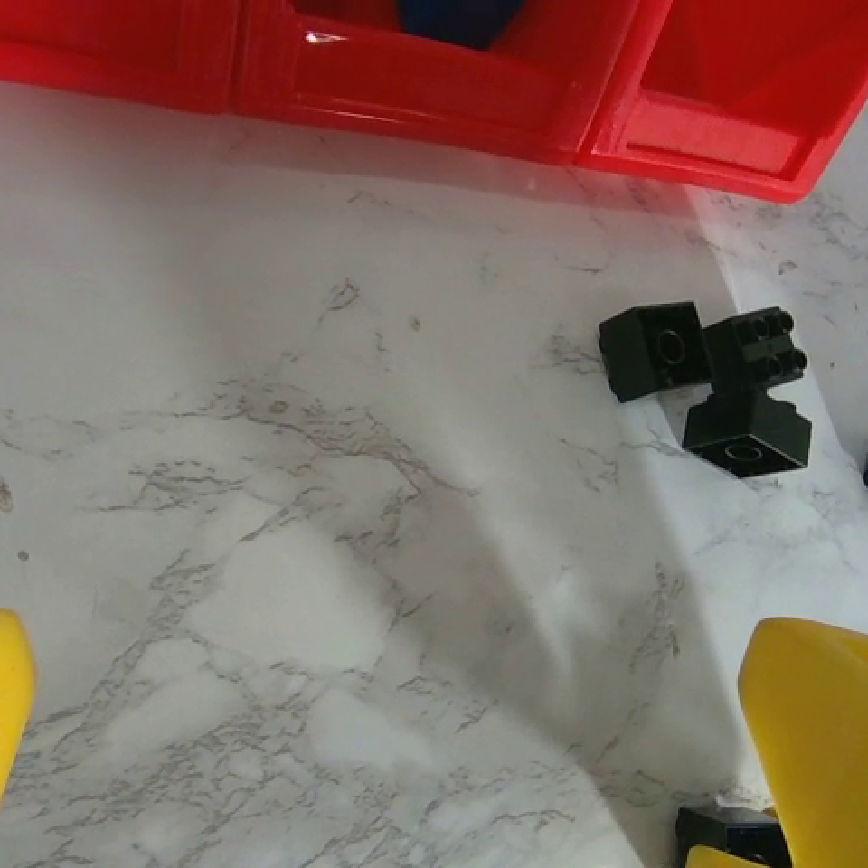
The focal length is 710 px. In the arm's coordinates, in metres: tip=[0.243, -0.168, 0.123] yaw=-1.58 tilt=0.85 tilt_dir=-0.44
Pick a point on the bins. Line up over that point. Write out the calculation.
Bins: pixel (436, 91)
Where the gripper would land: (212, 623)
Error right in the image ≈ 0.050 m
Error up in the image ≈ 0.159 m
Image right, in the arm's axes = (cos(yaw), sin(yaw)) = (cos(-1.58), sin(-1.58)) = (-0.009, -1.000)
Image up, in the arm's axes = (-sin(yaw), cos(yaw)) = (1.000, -0.009)
Move = error right · image right + error up · image up = 0.050 · (-0.009, -1.000) + 0.159 · (1.000, -0.009) = (0.159, -0.051) m
Goal = tip + move = (0.243, -0.168) + (0.159, -0.051) = (0.402, -0.219) m
Length of the move = √(0.159² + (-0.051)²) = 0.167 m
Already lined up (within 0.02 m)? 0.167 ≥ 0.02, so no
